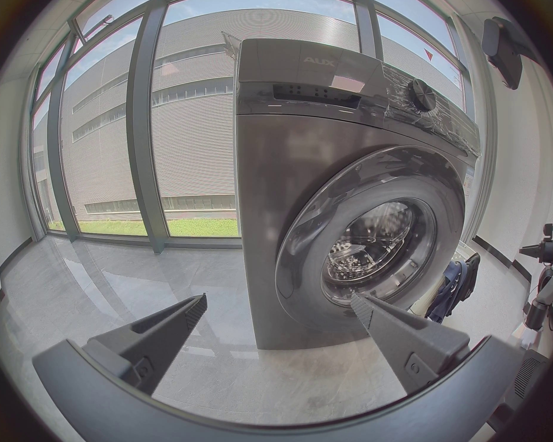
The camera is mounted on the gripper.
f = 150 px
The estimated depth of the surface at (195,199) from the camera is 100.3 centimetres.
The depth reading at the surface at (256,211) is 24.0 centimetres.
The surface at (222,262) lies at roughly 96.0 centimetres from the camera.
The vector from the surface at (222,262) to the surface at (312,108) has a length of 97.8 centimetres.
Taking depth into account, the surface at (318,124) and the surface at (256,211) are 15.5 centimetres apart.
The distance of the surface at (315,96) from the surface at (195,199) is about 104.1 centimetres.
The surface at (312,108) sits 17.3 centimetres from the camera.
